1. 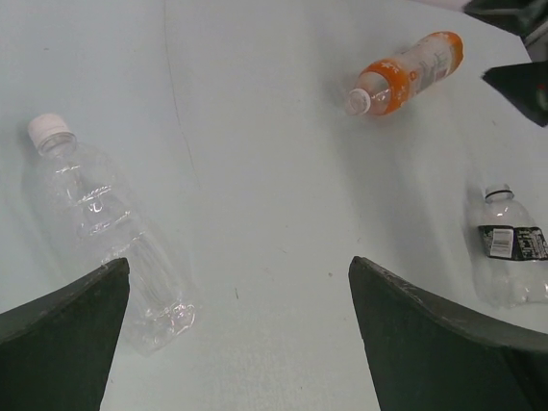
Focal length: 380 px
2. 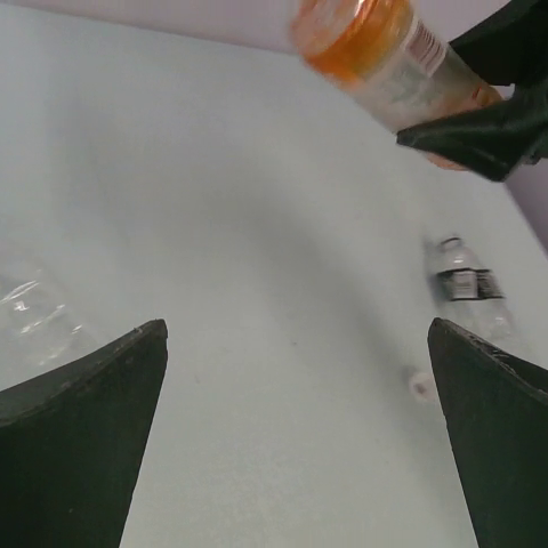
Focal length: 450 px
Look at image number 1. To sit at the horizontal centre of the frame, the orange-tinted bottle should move left.
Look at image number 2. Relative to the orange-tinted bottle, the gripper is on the left.
